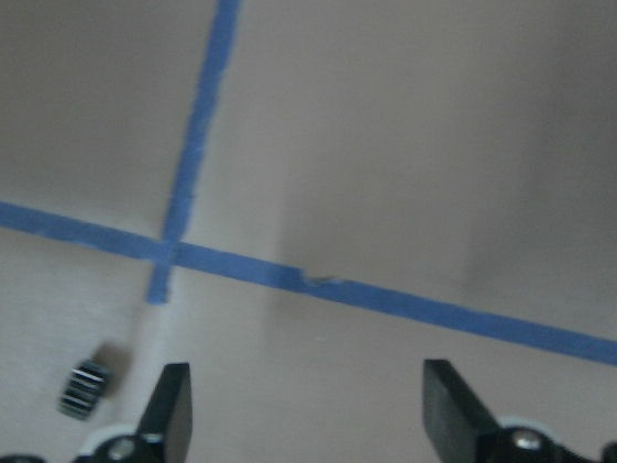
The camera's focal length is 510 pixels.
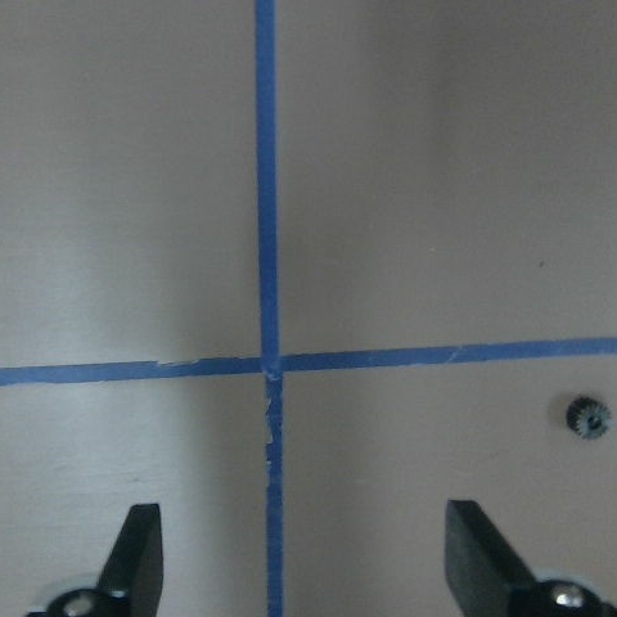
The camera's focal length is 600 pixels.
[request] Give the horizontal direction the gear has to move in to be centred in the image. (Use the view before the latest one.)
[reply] Right.
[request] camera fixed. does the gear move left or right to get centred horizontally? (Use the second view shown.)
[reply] Left.
